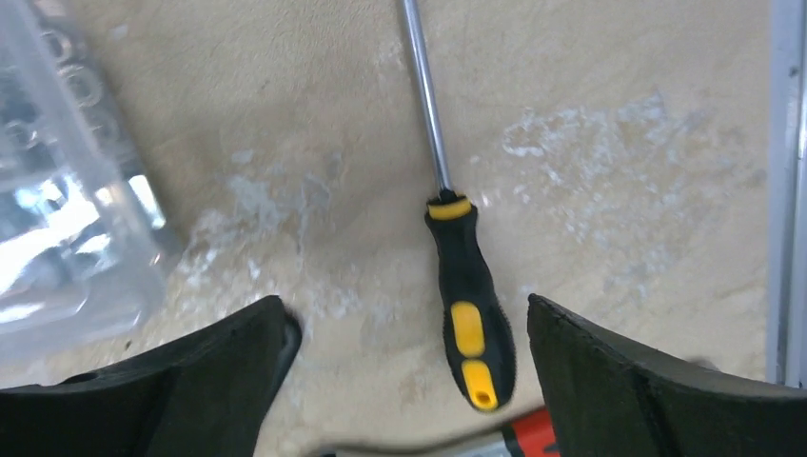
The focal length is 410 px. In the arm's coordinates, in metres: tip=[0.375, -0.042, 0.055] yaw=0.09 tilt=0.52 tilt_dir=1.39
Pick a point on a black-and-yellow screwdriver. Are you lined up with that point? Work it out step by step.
Black-and-yellow screwdriver: pixel (462, 286)
Spot straight below the gripper: (394, 270)
Gap right in the image ≈ 0.025 m
Gap up in the image ≈ 0.000 m
Image right, in the arm's axes = (cos(yaw), sin(yaw)) = (cos(0.09), sin(0.09)) = (0.996, 0.090)
Image up, in the arm's axes = (-sin(yaw), cos(yaw)) = (-0.090, 0.996)
Move = gap right * image right + gap up * image up = 0.025 * (0.996, 0.090) + 0.000 * (-0.090, 0.996) = (0.025, 0.002) m
New position = tip + move = (0.375, -0.042) + (0.025, 0.002) = (0.400, -0.040) m
Length of the move = sqrt(0.025^2 + 0.002^2) = 0.025 m
Lined up (within 0.02 m)? 0.025 >= 0.02, so no
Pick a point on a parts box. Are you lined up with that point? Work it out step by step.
Parts box: pixel (57, 209)
Spot straight below the gripper: (394, 270)
Gap right in the image ≈ -0.106 m
Gap up in the image ≈ 0.040 m
Image right, in the arm's axes = (cos(yaw), sin(yaw)) = (cos(0.09), sin(0.09)) = (0.996, 0.090)
Image up, in the arm's axes = (-sin(yaw), cos(yaw)) = (-0.090, 0.996)
Move = gap right * image right + gap up * image up = -0.106 * (0.996, 0.090) + 0.040 * (-0.090, 0.996) = (-0.109, 0.030) m
New position = tip + move = (0.375, -0.042) + (-0.109, 0.030) = (0.266, -0.012) m
Length of the move = sqrt((-0.109)^2 + 0.030^2) = 0.113 m
Lined up (within 0.02 m)? 0.113 >= 0.02, so no
